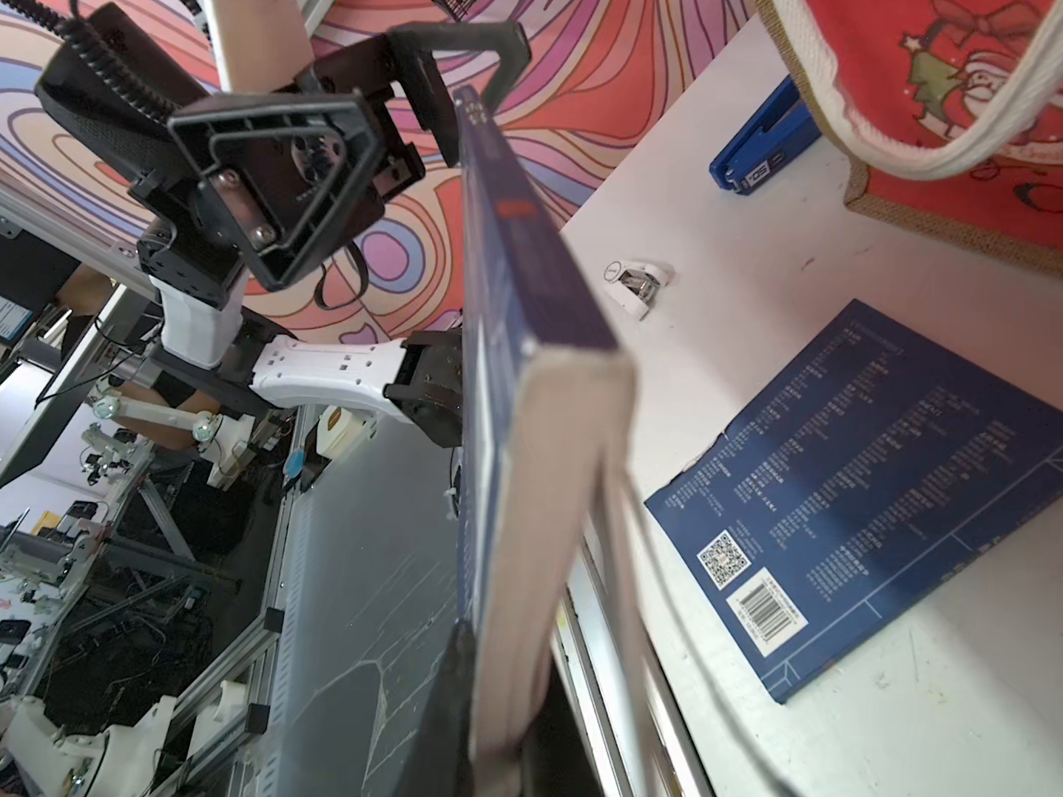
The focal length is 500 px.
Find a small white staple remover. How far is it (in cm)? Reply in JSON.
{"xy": [635, 284], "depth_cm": 48.0}
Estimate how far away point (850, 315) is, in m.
0.329
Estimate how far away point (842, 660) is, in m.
0.252
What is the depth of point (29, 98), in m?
0.542
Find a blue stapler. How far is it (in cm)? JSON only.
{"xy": [765, 141], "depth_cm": 43.2}
